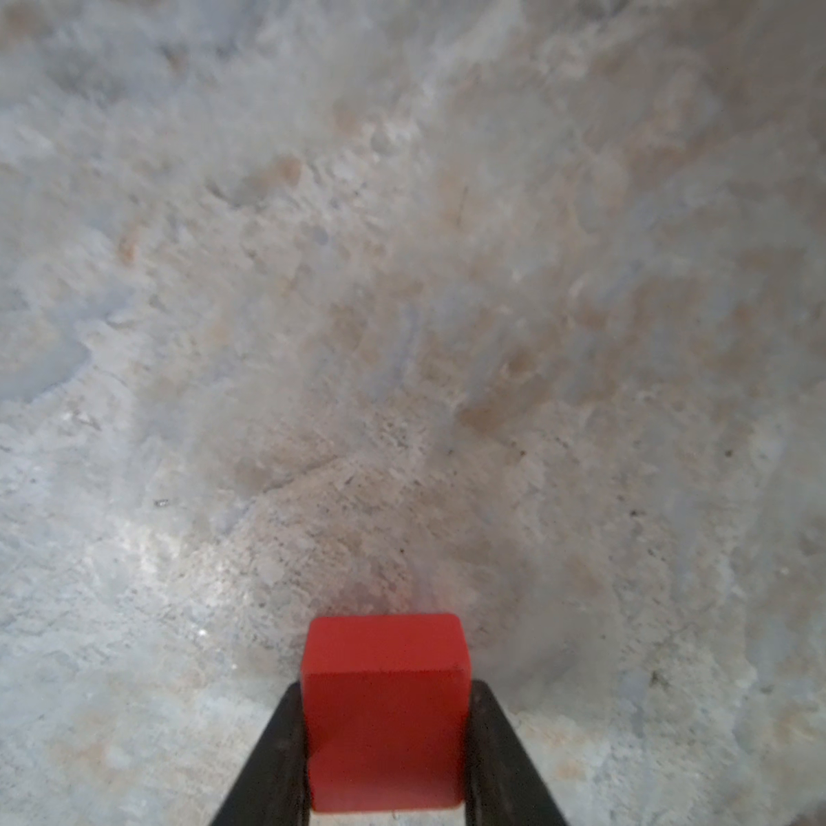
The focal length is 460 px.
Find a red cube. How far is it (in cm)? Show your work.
Position in the image: (385, 669)
Edges: (304, 715), (467, 710)
Size in the image = sqrt((467 - 304)^2 + (715 - 710)^2) = 163 px
True size: about 2.9 cm
Depth = focal length * true size / size in the image = 460 * 2.9 / 163 = 8.2 cm
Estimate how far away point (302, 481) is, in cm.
8.6
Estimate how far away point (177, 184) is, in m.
0.073
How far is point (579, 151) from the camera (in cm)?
7.3
